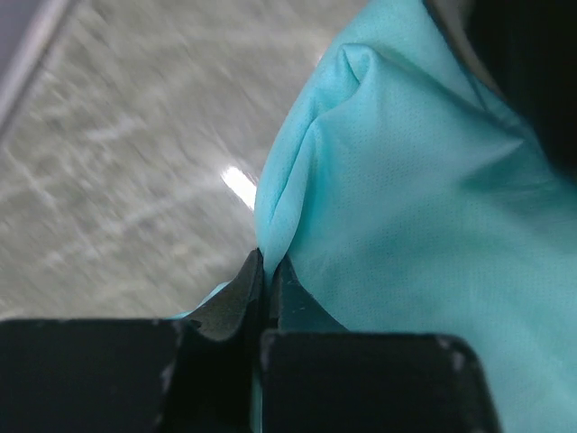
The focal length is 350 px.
Figure out whether the point at (370,33) or the point at (237,212) is nearer the camera.

the point at (370,33)

Depth estimate for the point at (481,176), please.

0.147 m

Give the depth of the point at (557,265) relative to the camera.

0.141 m

Give the depth of the point at (57,230) relative to the camera.

0.206 m

Is the point at (87,323) nearer the camera than the point at (364,115) is? True or false?

true

